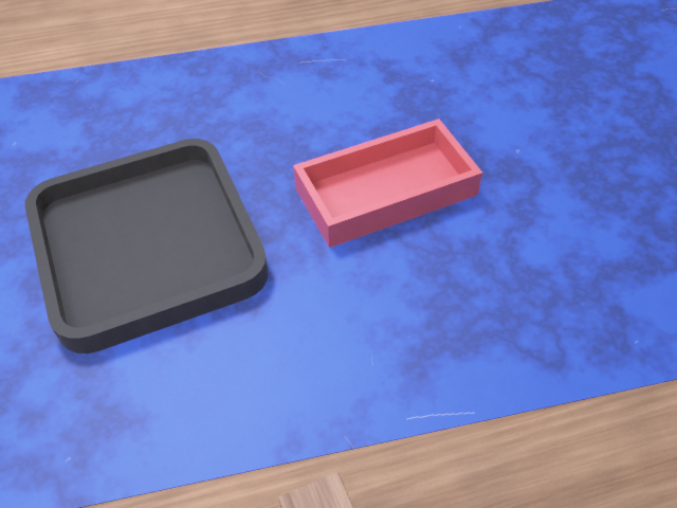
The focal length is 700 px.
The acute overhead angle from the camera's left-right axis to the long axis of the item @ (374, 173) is 24°.
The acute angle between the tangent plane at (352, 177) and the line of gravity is 90°.
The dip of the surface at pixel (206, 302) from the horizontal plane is 89°.
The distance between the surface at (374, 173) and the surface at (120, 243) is 16.7 centimeters.
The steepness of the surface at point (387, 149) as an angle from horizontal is 90°.
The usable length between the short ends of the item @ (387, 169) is 9.5 centimeters.
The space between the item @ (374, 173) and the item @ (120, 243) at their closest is 3.9 centimeters.
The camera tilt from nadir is 38°.
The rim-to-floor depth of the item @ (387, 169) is 1.6 centimeters.
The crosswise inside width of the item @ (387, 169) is 4.6 centimeters.
